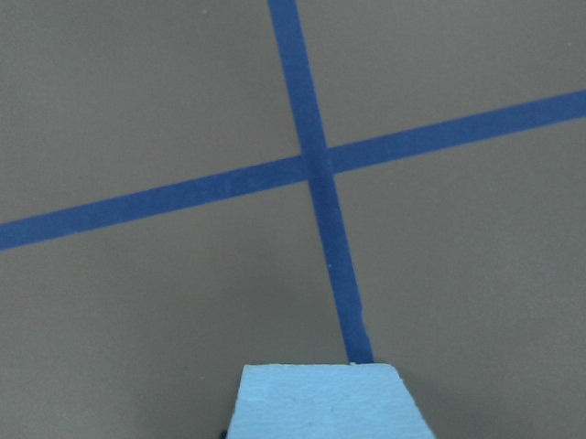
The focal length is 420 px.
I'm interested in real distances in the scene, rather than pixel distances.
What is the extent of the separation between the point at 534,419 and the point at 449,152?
4.54 inches

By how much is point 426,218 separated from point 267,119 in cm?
7.2

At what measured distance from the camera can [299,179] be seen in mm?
164

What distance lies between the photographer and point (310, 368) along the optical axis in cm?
16.5

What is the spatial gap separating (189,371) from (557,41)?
0.191m

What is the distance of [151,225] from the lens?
0.165 metres

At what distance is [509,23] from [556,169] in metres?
0.059

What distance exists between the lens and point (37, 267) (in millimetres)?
165

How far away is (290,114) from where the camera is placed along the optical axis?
16.2 cm

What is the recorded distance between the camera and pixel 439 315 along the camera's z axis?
0.555 feet

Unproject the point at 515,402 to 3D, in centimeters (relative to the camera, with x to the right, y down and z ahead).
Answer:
(9.1, 7.4, 17.3)

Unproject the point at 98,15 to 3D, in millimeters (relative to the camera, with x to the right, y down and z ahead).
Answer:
(-72, -77, 157)

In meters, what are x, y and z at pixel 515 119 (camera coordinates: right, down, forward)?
(0.085, -0.039, 0.163)

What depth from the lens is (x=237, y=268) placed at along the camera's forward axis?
16.6 cm

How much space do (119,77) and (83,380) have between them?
0.392ft

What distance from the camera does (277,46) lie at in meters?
0.159

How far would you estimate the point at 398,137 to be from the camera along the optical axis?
0.163m

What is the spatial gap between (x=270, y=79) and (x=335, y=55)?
0.026m
